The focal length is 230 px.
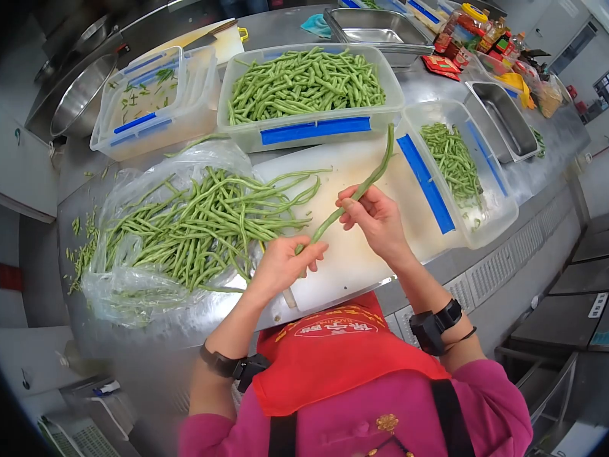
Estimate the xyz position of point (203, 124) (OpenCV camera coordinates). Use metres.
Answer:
(-0.271, -0.269, 0.533)

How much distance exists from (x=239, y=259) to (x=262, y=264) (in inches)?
8.46

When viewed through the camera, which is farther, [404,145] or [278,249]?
[404,145]

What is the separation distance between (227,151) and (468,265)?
66.12 inches

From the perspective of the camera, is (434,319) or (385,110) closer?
(434,319)

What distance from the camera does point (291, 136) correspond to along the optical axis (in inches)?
18.32

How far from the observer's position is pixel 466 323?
0.29 metres

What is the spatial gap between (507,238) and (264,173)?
1904 mm

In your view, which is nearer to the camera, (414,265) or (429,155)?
(414,265)

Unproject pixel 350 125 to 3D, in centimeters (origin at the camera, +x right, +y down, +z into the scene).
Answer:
(9.4, -21.7, 45.4)

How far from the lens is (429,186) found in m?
0.45

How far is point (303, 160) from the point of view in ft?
1.78

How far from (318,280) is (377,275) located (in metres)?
0.13

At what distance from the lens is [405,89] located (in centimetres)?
61.7

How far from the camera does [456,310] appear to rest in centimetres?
28.8

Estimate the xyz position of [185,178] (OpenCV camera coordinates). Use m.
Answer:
(-0.315, -0.126, 0.547)

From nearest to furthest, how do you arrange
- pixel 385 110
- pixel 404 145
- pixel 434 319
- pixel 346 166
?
1. pixel 434 319
2. pixel 385 110
3. pixel 404 145
4. pixel 346 166

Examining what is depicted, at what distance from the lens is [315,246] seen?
324 millimetres

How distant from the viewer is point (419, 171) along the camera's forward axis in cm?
45.8

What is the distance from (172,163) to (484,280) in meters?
1.93

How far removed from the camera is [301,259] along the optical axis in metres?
0.32

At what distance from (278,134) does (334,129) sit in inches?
4.66

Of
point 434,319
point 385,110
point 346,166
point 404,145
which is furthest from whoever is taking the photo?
point 346,166
